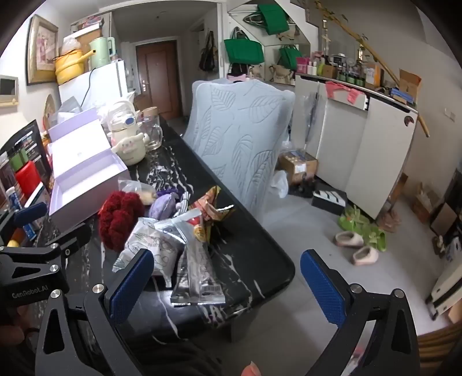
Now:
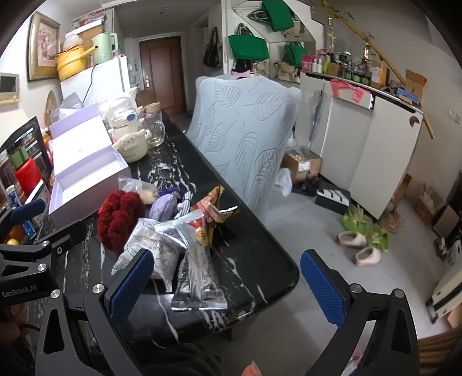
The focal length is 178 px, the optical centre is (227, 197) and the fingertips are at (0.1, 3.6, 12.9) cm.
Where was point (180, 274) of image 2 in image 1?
[179, 269]
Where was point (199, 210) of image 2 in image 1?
[197, 209]
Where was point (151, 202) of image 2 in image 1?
[150, 203]
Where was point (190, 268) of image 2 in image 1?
[189, 263]
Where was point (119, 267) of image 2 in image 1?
[119, 265]
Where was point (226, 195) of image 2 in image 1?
[223, 195]
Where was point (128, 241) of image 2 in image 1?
[128, 239]
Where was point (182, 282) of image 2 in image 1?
[181, 277]
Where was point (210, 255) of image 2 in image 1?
[208, 251]
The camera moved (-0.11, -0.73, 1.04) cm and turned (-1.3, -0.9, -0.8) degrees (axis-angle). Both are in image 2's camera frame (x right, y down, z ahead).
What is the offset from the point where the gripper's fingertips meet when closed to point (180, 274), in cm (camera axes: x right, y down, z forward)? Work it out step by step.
In image 1: (179, 269)
Lens distortion: too large to triangulate
Estimated depth ≈ 18.1 cm
Right of the camera ≈ -5.3 cm
Down from the camera ≈ 8.6 cm
From the fingertips = (right, down, depth) - fingertips = (-5.3, 8.6, 18.1) - (0.1, 3.6, 12.9) = (-5.4, 5.0, 5.2) cm
Between the fingers? no
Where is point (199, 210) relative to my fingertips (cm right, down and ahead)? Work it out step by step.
In image 1: (197, 209)
Lens distortion: small
With the camera's turn undone = (197, 209) rotated by (1.3, 0.9, 0.8) degrees = (200, 205)
Disparity in y = 205 - 210 = -5 px, too small to triangulate
Estimated depth ≈ 24.0 cm
Right of the camera = (x - centre x) × depth / focal length = (199 - 227) × 24.0 / 178 = -3.8 cm
Down from the camera = (y - centre y) × depth / focal length = (210 - 197) × 24.0 / 178 = 1.8 cm
From the fingertips = (right, down, depth) - fingertips = (-3.8, 1.8, 24.0) - (0.1, 3.6, 12.9) = (-3.9, -1.8, 11.1) cm
Between the fingers? no
